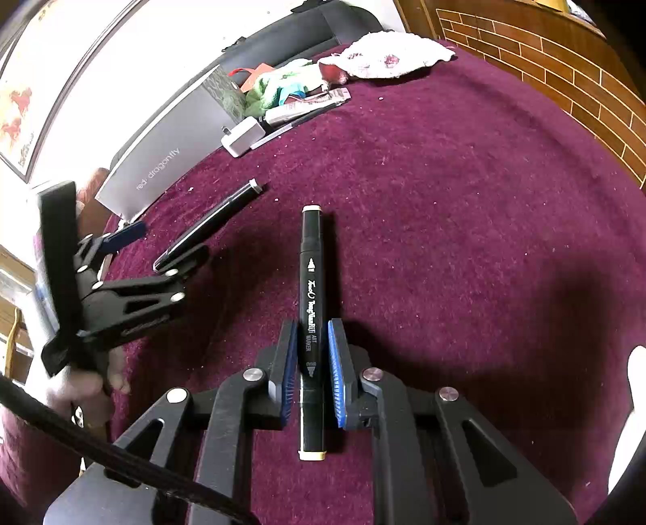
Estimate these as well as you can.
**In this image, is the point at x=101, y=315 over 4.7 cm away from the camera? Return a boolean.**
True

